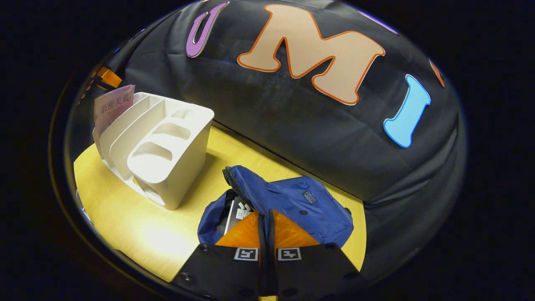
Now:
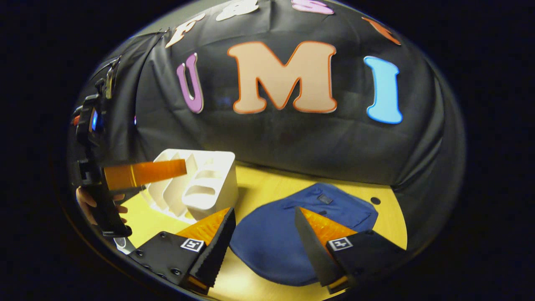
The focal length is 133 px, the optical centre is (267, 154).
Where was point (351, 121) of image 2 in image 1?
[363, 124]
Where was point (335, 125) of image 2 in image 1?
[345, 121]
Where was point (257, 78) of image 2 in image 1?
[283, 38]
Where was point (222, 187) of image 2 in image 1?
[184, 152]
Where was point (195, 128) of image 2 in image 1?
[182, 74]
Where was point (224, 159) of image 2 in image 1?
[200, 116]
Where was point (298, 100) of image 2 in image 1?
[319, 77]
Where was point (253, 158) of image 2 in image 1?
[235, 124]
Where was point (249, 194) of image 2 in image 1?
[218, 165]
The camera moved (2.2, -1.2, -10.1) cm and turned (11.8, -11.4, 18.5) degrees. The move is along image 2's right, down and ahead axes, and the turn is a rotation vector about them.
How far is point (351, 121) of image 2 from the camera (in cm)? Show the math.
Same point in image 1: (363, 124)
Lens distortion: too large to triangulate
Depth by eye ≈ 39.1 cm
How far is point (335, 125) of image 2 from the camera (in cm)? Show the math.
Same point in image 1: (345, 121)
Lens distortion: too large to triangulate
Depth by eye ≈ 42.1 cm
